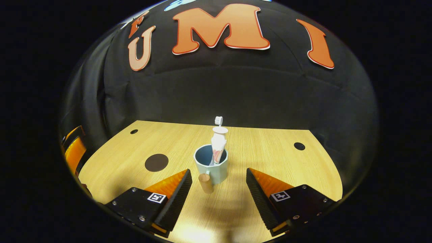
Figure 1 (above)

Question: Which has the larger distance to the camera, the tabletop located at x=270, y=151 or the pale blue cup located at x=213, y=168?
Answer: the tabletop

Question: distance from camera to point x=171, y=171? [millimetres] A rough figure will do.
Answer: roughly 274 mm

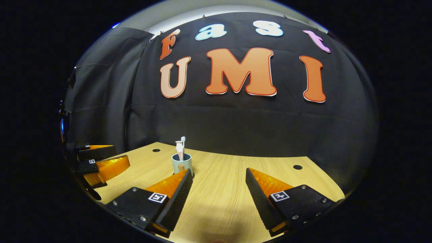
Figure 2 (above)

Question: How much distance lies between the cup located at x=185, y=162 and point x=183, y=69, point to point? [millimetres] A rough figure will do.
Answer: roughly 571 mm

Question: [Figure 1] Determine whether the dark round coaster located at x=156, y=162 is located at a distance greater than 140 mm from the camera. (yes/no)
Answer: yes

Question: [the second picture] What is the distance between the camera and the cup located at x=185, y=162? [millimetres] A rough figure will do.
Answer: roughly 353 mm

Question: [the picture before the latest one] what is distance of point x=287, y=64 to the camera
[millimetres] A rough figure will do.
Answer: roughly 267 mm

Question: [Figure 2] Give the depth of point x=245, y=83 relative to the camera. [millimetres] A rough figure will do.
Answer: roughly 476 mm

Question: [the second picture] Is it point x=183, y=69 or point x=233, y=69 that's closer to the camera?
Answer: point x=233, y=69

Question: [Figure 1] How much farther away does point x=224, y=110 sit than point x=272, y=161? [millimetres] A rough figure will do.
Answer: roughly 178 mm

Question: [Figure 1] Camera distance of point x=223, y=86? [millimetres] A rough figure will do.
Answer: roughly 397 mm

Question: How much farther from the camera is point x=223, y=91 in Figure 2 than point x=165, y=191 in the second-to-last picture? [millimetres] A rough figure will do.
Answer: 435 mm

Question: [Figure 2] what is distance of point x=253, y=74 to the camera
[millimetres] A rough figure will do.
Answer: roughly 450 mm

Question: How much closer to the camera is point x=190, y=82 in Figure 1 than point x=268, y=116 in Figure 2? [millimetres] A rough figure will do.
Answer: 66 mm

